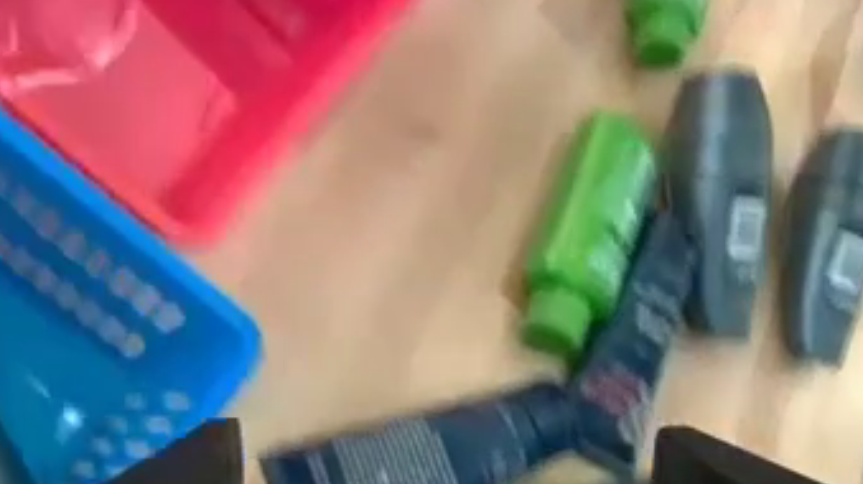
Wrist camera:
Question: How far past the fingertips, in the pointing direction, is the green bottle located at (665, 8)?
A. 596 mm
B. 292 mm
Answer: B. 292 mm

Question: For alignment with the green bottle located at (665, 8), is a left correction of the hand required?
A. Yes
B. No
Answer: B. No

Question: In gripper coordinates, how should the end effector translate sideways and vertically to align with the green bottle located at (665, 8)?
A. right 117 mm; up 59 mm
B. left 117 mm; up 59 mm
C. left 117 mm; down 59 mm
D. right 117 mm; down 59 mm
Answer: A. right 117 mm; up 59 mm

